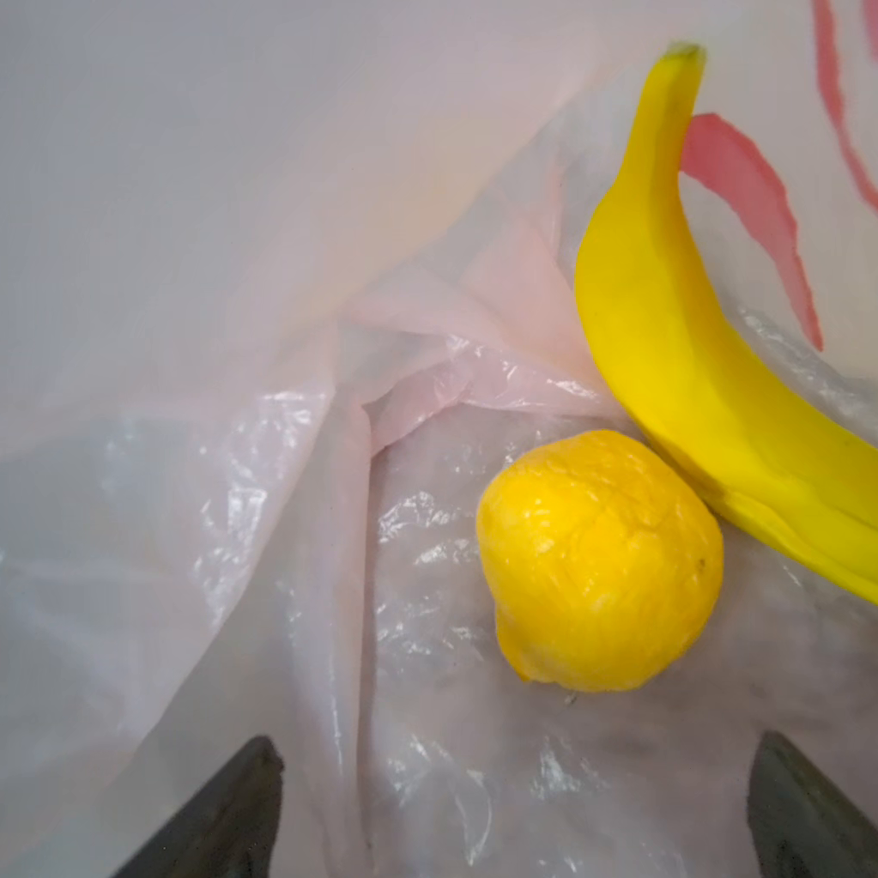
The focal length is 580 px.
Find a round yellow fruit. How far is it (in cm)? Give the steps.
Location: (596, 559)
Edges: (489, 587), (722, 536)
Size in the image = √((722 − 489)² + (587 − 536)²) = 239 px
True size ≈ 4.9 cm
Depth = focal length × true size ÷ size in the image = 580 × 4.9 ÷ 239 = 11.9 cm
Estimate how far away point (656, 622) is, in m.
0.113
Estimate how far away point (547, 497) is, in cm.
11.7
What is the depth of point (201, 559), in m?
0.181
